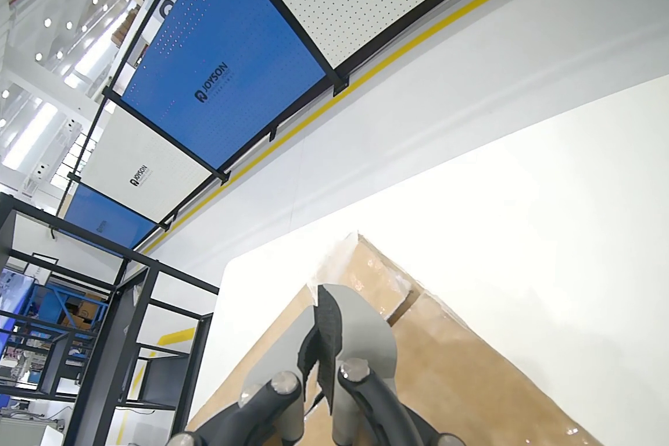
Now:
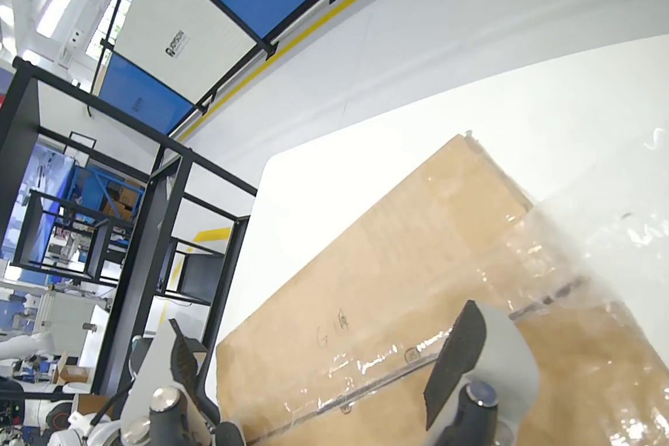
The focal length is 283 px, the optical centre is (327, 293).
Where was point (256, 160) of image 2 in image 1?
[217, 264]
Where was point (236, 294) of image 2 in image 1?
[203, 388]
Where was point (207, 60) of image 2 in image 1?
[170, 185]
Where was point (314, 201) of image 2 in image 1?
[270, 290]
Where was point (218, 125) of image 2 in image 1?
[180, 238]
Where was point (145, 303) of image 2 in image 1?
[106, 414]
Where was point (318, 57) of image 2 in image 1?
[267, 177]
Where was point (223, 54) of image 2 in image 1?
[184, 180]
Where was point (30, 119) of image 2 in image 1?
[4, 244]
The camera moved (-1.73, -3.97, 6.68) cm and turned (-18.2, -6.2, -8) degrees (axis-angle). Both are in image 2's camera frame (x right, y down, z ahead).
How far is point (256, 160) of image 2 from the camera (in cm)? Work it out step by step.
Same point in image 1: (217, 264)
Lens distortion: small
Corrected for the turn = (217, 264) rotated by (18.2, 6.2, 8) degrees = (254, 155)
Parallax in y = 155 - 160 = -5 px, too small to triangulate
Depth: about 187.1 cm
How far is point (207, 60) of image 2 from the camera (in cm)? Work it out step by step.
Same point in image 1: (170, 185)
Lens distortion: too large to triangulate
Depth: about 229.7 cm
